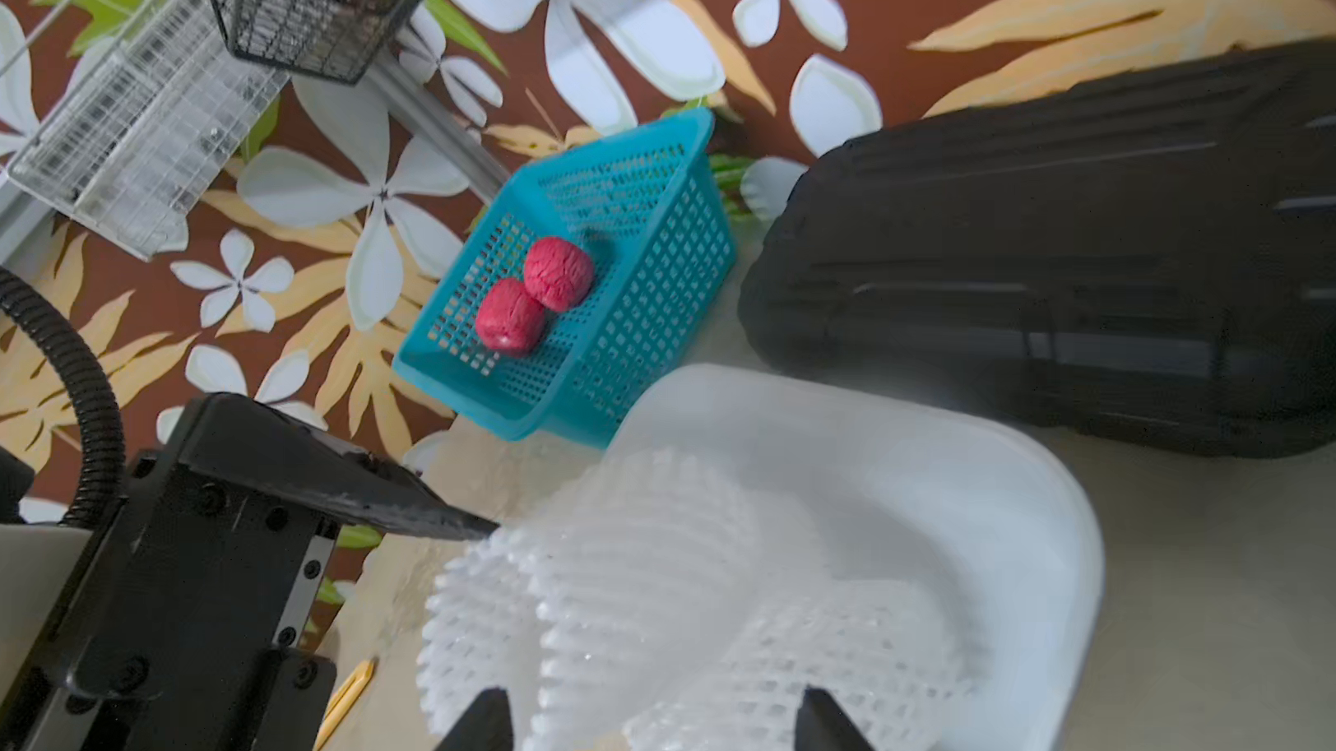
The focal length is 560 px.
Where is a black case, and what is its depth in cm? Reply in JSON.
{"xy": [1126, 258], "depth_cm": 20.1}
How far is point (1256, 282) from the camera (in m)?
0.173
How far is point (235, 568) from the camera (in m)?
0.155
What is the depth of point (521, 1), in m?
0.434
